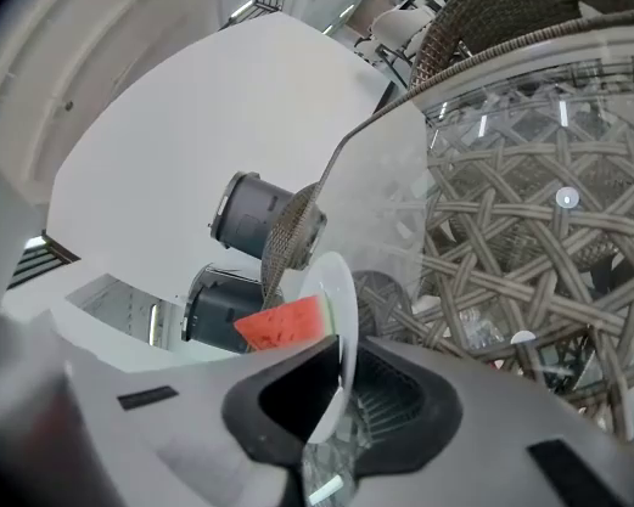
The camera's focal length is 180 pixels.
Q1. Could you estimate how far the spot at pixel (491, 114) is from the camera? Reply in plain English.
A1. Approximately 0.08 meters.

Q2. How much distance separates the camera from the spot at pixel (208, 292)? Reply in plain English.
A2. That's 1.25 meters.

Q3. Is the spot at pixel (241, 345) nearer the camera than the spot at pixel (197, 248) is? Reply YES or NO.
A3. YES

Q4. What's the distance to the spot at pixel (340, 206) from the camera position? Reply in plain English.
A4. Looks like 0.27 meters.

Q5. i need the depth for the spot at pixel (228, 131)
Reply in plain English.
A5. Around 1.60 meters.

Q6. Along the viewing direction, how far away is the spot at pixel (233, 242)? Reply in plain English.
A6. Estimated at 1.28 meters.

